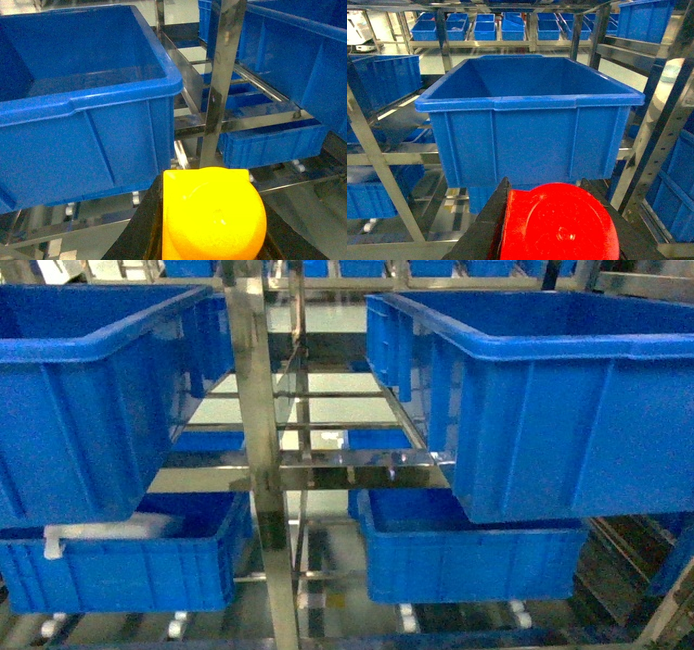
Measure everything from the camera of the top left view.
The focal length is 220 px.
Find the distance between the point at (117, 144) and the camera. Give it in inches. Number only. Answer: 11
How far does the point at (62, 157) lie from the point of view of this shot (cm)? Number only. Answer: 26
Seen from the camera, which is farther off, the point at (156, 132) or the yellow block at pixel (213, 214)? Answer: point at (156, 132)
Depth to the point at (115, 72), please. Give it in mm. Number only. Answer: 638
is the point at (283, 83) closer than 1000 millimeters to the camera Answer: yes
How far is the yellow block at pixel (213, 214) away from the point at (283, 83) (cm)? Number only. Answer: 54
